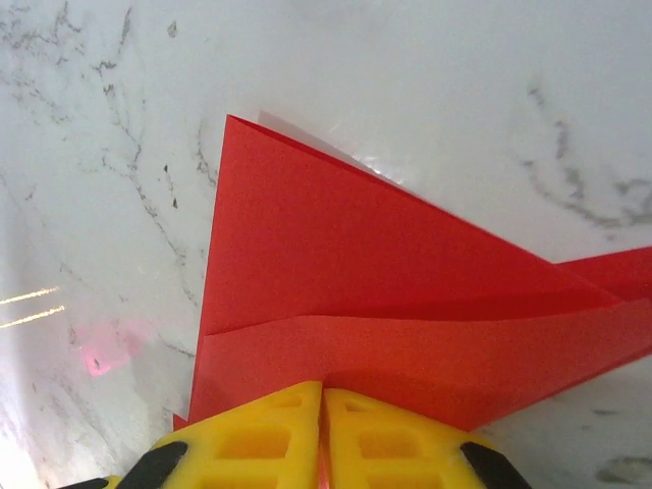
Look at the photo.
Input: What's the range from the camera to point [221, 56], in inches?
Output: ~3.6 in
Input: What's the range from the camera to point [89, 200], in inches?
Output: ~5.9 in
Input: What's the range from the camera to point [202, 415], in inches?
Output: ~5.0 in
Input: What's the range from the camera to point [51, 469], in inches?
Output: ~11.7 in
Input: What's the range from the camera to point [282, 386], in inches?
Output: ~3.8 in
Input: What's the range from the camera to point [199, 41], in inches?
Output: ~3.7 in
